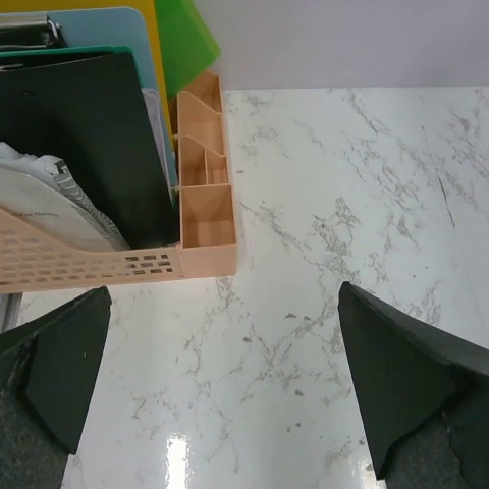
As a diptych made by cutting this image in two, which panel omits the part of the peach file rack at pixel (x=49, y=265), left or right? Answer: Right
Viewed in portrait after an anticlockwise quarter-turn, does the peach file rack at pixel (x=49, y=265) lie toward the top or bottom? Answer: Bottom
